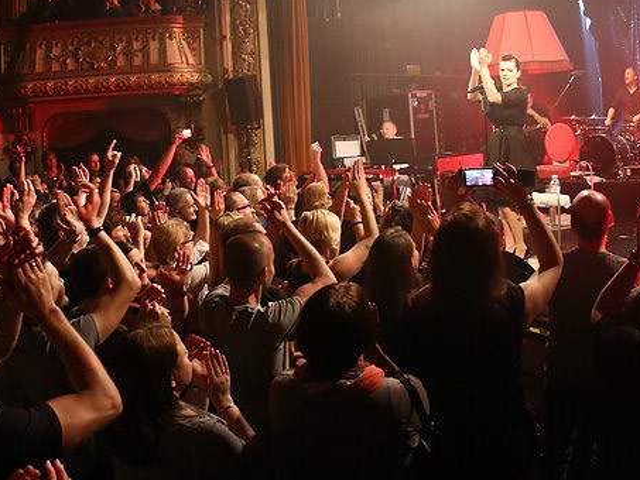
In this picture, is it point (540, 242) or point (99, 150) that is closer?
point (540, 242)

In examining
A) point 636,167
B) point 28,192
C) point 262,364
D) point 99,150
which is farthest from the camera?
point 99,150

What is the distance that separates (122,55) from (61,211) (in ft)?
32.6

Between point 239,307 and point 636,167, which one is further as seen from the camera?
point 636,167

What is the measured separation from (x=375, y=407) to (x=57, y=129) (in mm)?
12380

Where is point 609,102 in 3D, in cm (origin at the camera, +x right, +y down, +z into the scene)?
(535, -259, 1487)

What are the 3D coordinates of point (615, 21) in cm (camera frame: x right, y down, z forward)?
(530, -397, 1434)

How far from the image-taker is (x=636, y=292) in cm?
262

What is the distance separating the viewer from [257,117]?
11.7m

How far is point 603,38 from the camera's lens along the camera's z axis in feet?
47.6

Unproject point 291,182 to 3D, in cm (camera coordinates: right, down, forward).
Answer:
(-25, -49, 657)

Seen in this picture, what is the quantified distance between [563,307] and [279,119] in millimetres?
9835

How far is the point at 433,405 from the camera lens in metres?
2.58

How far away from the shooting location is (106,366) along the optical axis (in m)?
2.53

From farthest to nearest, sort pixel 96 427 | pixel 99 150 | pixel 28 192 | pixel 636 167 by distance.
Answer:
pixel 99 150 → pixel 636 167 → pixel 28 192 → pixel 96 427

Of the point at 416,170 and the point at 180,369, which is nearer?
the point at 180,369

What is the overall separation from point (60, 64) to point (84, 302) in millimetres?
10208

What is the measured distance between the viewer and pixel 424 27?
46.9ft

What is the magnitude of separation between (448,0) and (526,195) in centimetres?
1204

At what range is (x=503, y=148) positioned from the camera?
7.82m

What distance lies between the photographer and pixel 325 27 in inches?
525

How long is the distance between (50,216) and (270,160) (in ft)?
29.2

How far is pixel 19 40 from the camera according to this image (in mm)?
12235
